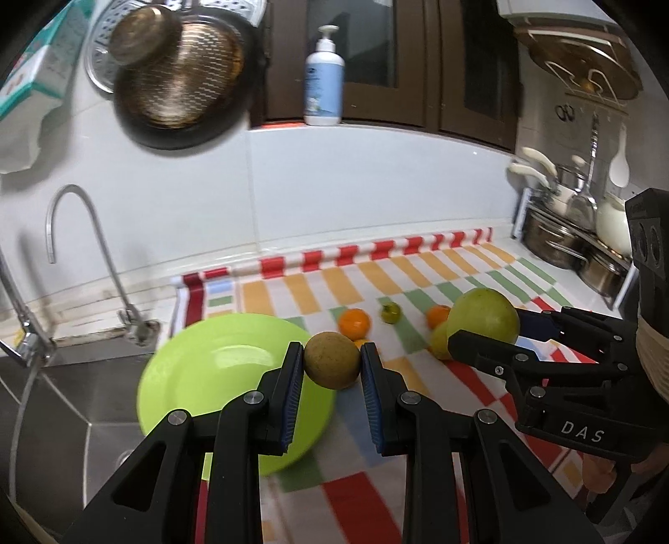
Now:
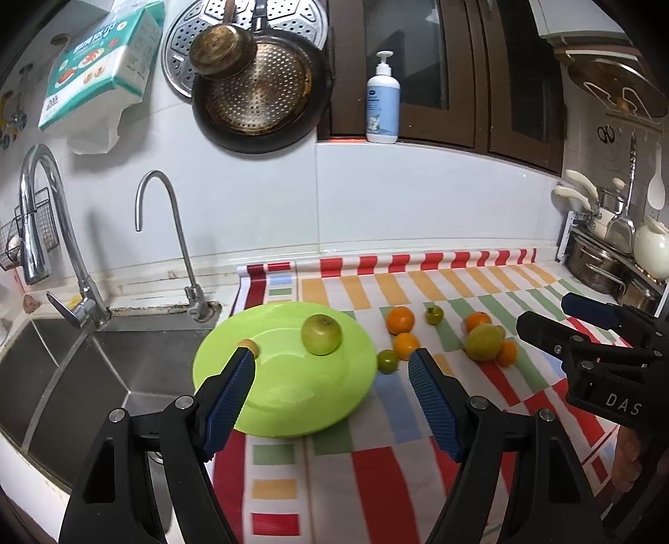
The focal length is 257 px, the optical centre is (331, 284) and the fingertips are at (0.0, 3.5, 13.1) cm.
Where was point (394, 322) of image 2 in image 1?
[348, 327]
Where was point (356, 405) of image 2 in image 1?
[320, 432]
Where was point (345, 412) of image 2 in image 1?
[308, 443]
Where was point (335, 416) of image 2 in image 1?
[297, 449]
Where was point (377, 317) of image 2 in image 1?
[328, 321]
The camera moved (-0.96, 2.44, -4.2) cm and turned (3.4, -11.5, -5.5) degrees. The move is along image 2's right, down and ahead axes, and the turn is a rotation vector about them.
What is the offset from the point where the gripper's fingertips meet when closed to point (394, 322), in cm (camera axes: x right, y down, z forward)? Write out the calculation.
Same point in image 1: (348, 327)
Lens distortion: small
With the camera's turn undone = (348, 327) rotated by (-3.4, 11.5, 5.5) degrees = (396, 349)
Shift in y = 349 - 322 = 27 px
Pixels from centre = 349 - 284 = 65 px
Depth = (focal length * move down - pixels from centre * move ahead) / shift = (257 * 2.44 - 65 * (-4.2)) / 27 = (627.08 - (-273)) / 27 = 900.08 / 27 = 33.3 cm
Right of the camera ≈ 8.4 cm
Down from the camera ≈ 5.1 cm
Offset = (right, down, depth) - fingertips = (8.4, 5.1, 33.3) - (0.0, 3.5, 13.1) = (8.4, 1.6, 20.2) cm
Would the fingertips close on that exact spot? no
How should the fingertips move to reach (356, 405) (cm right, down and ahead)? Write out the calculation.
Same point in image 1: (320, 432)
Lens distortion: too large to triangulate
Estimated depth ≈ 23.2 cm
Right of the camera ≈ 2.5 cm
Down from the camera ≈ 11.9 cm
Offset = (right, down, depth) - fingertips = (2.5, 11.9, 23.2) - (0.0, 3.5, 13.1) = (2.5, 8.4, 10.1) cm
Would the fingertips close on that exact spot? no
